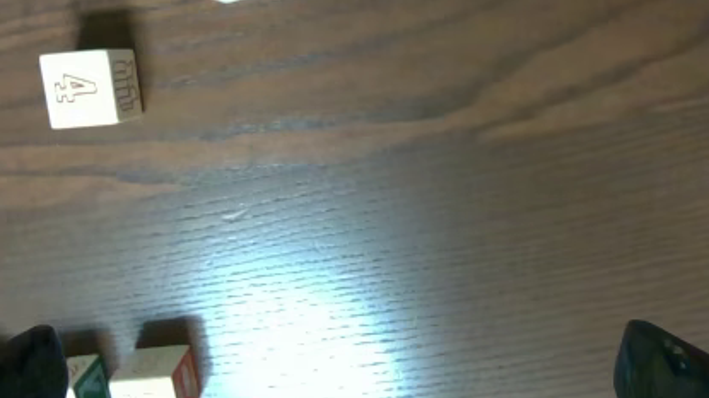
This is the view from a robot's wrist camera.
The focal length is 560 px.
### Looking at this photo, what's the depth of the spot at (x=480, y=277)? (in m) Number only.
0.268

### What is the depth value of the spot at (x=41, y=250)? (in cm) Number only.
26.8

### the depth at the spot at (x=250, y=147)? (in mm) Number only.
253

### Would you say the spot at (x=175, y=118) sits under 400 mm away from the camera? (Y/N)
Y

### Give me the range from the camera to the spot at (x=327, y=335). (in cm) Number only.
27.7

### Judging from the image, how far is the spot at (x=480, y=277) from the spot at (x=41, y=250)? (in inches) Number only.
8.4

